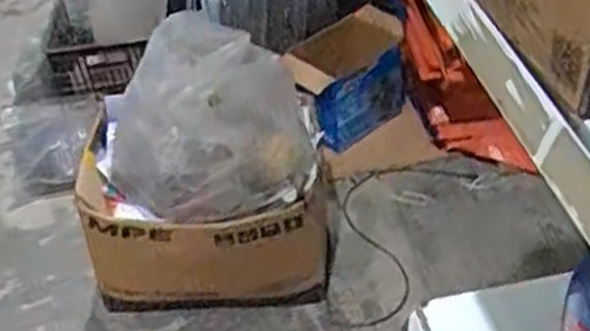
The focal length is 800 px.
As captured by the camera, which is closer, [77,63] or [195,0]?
[77,63]

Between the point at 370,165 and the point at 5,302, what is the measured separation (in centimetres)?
85.1

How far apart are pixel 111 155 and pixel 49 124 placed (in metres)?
0.518

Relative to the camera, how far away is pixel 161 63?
4.615ft

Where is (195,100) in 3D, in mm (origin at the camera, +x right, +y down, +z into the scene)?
(-174, -115, 1413)

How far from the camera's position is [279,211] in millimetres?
1410

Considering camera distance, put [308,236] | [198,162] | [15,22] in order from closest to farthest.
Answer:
[198,162] → [308,236] → [15,22]

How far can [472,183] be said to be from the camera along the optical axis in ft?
6.015

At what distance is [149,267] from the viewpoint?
1482 millimetres

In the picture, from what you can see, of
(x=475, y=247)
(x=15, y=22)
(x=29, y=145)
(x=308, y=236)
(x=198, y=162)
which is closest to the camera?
(x=198, y=162)

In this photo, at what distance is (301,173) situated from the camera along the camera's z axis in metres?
1.405

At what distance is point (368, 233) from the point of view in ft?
5.886

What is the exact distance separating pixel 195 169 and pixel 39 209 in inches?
24.95

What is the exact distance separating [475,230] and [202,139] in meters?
0.727

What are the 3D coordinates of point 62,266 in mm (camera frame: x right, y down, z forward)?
(-479, 207, 1673)

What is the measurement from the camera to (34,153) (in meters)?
1.924

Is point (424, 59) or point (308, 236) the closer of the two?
point (308, 236)

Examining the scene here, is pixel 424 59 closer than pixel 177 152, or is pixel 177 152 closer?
pixel 177 152

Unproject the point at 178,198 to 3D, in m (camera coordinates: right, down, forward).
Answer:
(-0.196, 0.055, 1.363)

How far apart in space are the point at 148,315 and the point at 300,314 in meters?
0.296

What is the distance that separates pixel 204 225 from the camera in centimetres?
140.1

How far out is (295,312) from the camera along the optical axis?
1609 millimetres

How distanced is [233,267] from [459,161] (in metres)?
0.649
